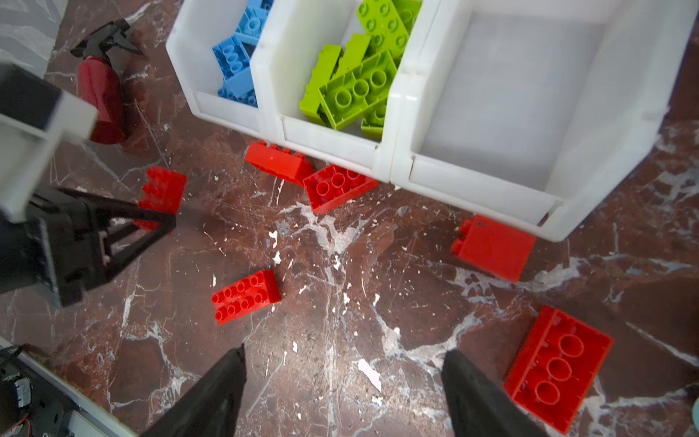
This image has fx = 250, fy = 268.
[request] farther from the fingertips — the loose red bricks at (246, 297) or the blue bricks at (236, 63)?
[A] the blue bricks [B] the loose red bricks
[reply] A
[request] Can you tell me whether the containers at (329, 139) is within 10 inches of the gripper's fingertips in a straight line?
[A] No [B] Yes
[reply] B
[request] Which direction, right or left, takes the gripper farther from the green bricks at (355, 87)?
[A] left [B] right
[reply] A
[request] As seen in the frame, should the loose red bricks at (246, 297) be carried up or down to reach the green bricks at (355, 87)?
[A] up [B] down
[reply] A
